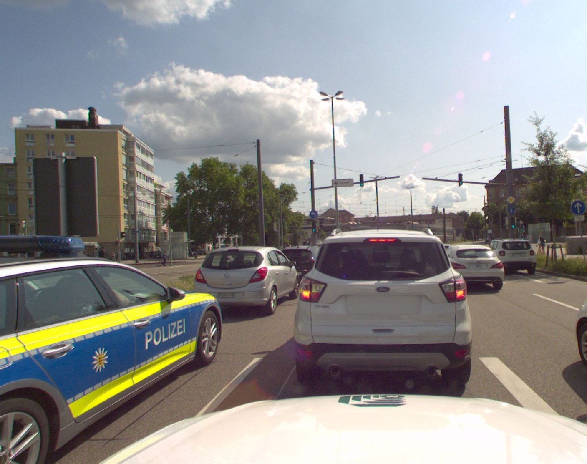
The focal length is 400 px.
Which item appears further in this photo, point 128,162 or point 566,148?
point 128,162

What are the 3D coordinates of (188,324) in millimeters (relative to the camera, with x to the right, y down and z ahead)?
(-1111, 1029, 4784)

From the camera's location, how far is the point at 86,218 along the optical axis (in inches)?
355

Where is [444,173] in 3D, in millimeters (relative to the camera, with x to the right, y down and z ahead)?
(11466, -4332, 28990)

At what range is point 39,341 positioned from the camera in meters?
2.92

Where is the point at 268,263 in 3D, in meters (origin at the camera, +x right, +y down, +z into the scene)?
(-0.45, 0.69, 9.10)

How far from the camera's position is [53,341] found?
3024 millimetres

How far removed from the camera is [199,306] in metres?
5.04

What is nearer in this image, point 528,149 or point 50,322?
point 50,322

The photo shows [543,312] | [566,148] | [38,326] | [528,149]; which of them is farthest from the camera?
[528,149]

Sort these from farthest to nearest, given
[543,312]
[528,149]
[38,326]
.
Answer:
[528,149] > [543,312] > [38,326]

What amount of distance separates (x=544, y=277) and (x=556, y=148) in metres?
7.26

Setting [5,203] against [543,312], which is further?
[5,203]

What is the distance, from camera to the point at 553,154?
1801 cm

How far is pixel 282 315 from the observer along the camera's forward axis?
8.66 m

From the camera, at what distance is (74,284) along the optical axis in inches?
149

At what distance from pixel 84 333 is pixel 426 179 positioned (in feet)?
87.2

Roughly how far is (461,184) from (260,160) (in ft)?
45.2

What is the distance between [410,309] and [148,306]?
2507 mm

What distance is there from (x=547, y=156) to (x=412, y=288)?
62.4 feet

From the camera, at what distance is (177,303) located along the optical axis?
15.4ft

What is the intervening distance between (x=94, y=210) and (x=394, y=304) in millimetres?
7319

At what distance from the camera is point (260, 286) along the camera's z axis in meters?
8.61
